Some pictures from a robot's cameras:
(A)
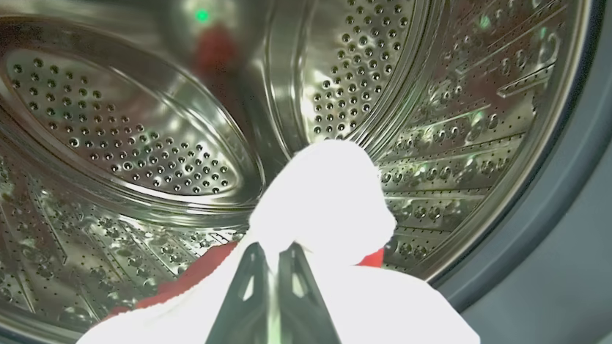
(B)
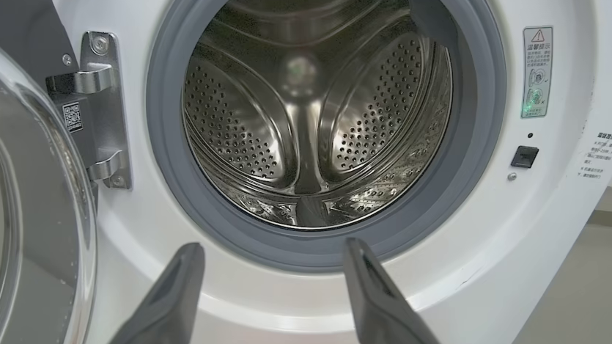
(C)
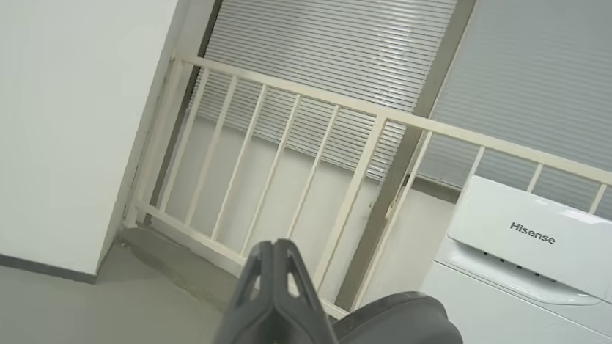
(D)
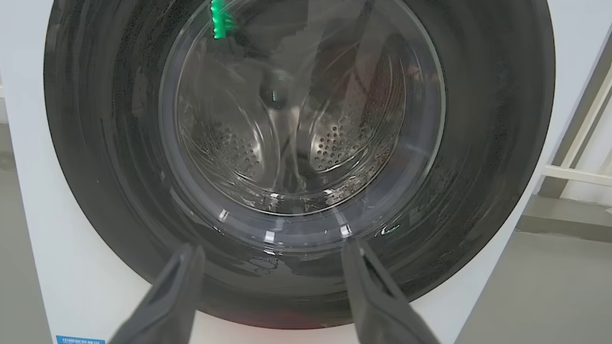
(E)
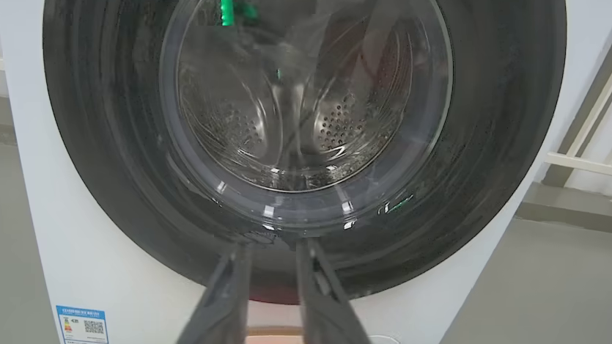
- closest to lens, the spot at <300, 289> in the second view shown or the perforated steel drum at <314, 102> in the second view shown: The spot at <300, 289> in the second view shown.
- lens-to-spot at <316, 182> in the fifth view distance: 42.8 cm.
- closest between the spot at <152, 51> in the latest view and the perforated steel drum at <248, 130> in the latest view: The spot at <152, 51> in the latest view.
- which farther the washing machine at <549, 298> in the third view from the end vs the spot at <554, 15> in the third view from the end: The spot at <554, 15> in the third view from the end.
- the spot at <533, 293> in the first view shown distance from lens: 16.1 cm.
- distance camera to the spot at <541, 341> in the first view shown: 15.1 cm.
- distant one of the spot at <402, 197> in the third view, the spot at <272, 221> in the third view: The spot at <272, 221> in the third view.
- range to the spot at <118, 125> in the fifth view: 33.0 cm.
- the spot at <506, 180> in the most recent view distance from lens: 37.2 cm.
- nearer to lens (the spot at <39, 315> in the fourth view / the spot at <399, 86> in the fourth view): The spot at <399, 86> in the fourth view.
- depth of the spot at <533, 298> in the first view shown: 16.0 cm.
